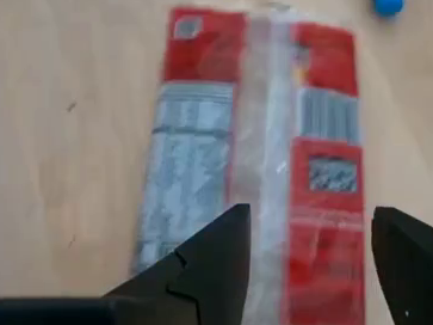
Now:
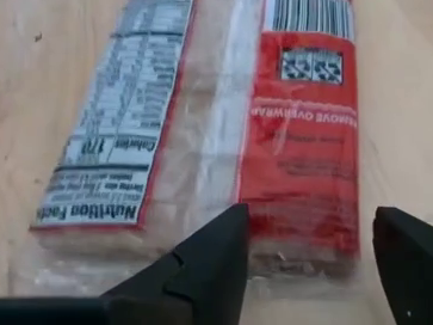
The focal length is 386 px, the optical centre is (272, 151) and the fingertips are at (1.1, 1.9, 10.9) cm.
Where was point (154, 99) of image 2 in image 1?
[209, 204]
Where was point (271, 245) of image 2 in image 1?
out of view
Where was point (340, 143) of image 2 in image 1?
[354, 249]
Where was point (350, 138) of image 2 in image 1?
[360, 243]
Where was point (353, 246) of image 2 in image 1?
out of view
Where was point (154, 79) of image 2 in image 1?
[206, 183]
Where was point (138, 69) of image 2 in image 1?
[191, 172]
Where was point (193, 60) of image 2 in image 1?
[238, 164]
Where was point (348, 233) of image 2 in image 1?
[358, 319]
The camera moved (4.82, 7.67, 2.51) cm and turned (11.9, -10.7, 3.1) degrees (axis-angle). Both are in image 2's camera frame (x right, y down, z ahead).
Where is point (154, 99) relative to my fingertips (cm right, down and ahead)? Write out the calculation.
Same point in image 1: (209, 204)
Lens distortion: small
With the camera's turn undone = (209, 204) rotated by (-11.9, 10.7, -3.1) degrees = (286, 290)
Shift in y = 290 - 99 = 191 px
Pixels from centre = 290 - 151 = 139 px
Depth = (focal length * move down - pixels from centre * move ahead) / shift = (386 * 7.67 - 139 * 2.51) / 191 = (2960.62 - 348.89) / 191 = 2611.73 / 191 = 13.7 cm
Right of the camera = (x - centre x) * depth / focal length = (154 - 272) * 13.7 / 386 = -4.2 cm
Down from the camera = (y - centre y) * depth / focal length = (99 - 151) * 13.7 / 386 = -1.8 cm
Offset = (right, down, depth) - fingertips = (-4.2, -1.8, 13.7) - (1.1, 1.9, 10.9) = (-5.3, -3.7, 2.8) cm
Between the fingers? no
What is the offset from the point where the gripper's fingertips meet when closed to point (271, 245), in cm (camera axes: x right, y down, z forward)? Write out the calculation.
Same point in image 1: out of view, so can't triangulate
Depth by eye ~ 10.9 cm
Right of the camera = (x - centre x) * depth / focal length = (271 - 272) * 10.9 / 386 = 0.0 cm
Down from the camera = (y - centre y) * depth / focal length = (245 - 151) * 10.9 / 386 = 2.7 cm
Offset = (right, down, depth) - fingertips = (0.0, 2.7, 10.9) - (1.1, 1.9, 10.9) = (-1.1, 0.8, 0.0) cm
Between the fingers? yes
